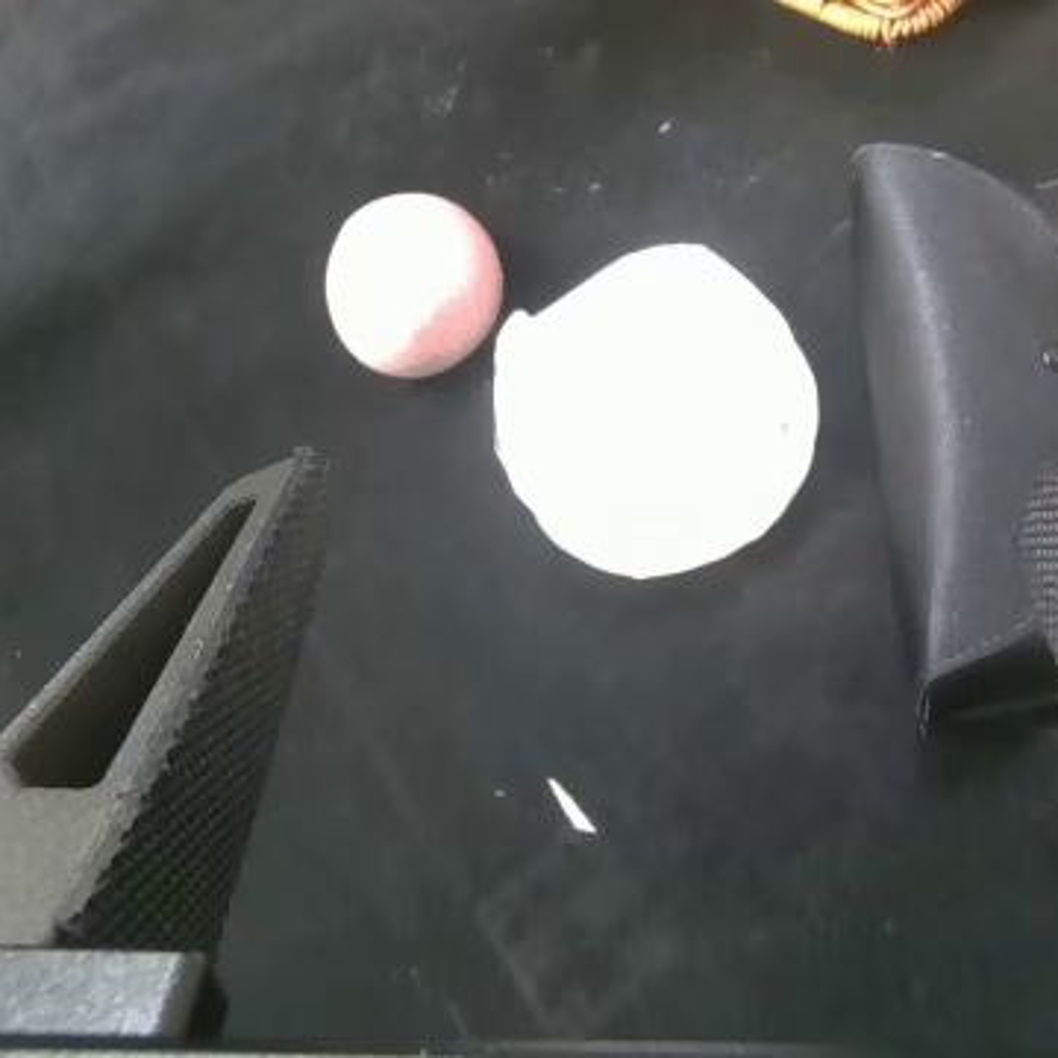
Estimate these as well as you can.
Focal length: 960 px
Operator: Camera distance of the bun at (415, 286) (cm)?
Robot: ~34.5 centimeters
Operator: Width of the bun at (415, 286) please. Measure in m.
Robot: ~0.066 meters
